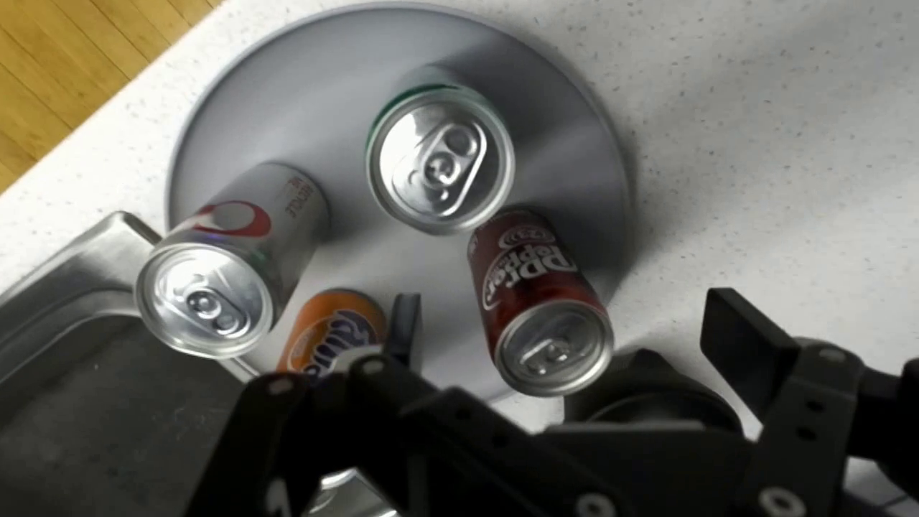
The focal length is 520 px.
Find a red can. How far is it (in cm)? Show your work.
Pixel: (527, 281)
Edges: (482, 321), (590, 285)
Span in the image = sqrt((590 - 482)**2 + (321 - 285)**2) = 114 px
Real span ~ 5.2 cm
Depth = focal length * real span / span in the image = 520 * 5.2 / 114 = 23.7 cm
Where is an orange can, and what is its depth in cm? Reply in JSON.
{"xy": [332, 322], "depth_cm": 29.5}
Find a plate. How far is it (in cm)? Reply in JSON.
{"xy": [288, 94], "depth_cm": 27.2}
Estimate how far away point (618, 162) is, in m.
0.291
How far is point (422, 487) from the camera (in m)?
0.095
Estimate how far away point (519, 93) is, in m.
0.275
